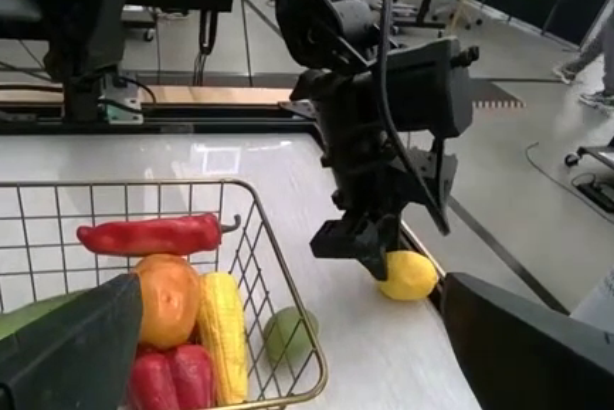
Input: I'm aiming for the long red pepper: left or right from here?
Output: I'd say left.
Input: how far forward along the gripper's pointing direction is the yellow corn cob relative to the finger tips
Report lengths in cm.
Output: Approximately 21.9 cm.
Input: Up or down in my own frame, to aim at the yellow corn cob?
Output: I'd say down.
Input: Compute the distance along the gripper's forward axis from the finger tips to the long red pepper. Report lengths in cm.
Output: 25.8 cm in the pointing direction.
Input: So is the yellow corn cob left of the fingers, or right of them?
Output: The yellow corn cob? left.
